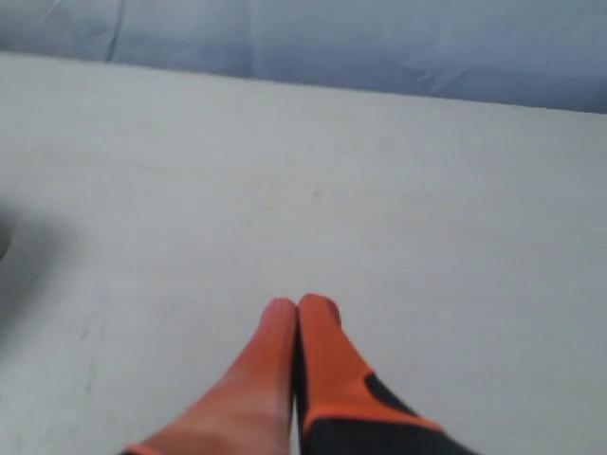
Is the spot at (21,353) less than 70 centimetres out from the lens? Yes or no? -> Yes.
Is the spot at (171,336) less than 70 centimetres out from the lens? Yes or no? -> Yes.
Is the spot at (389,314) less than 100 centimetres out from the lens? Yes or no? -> Yes.
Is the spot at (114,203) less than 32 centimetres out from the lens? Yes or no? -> No.
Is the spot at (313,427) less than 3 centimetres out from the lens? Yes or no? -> No.
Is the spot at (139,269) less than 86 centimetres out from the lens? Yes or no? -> Yes.
